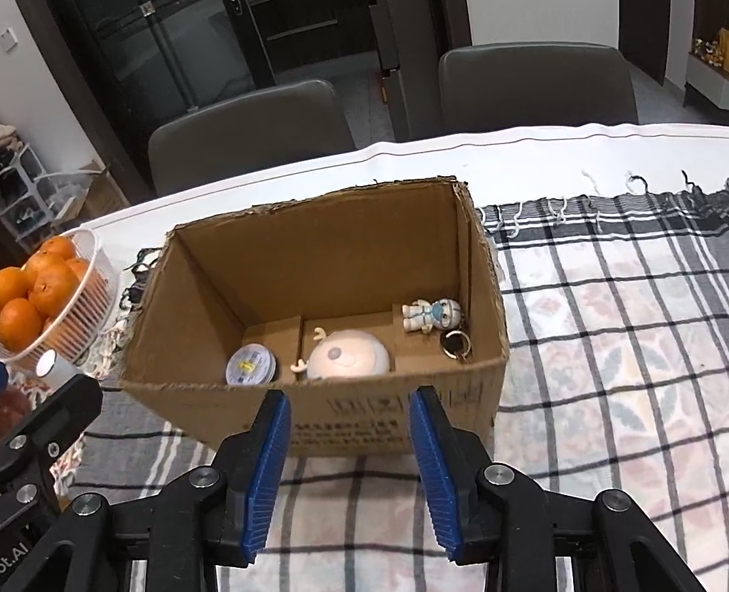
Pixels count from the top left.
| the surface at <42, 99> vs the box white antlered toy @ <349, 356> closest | box white antlered toy @ <349, 356> |
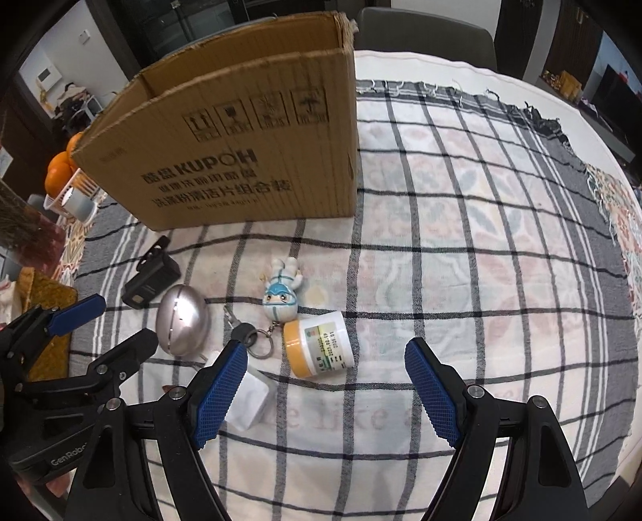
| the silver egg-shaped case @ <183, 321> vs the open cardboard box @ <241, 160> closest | open cardboard box |
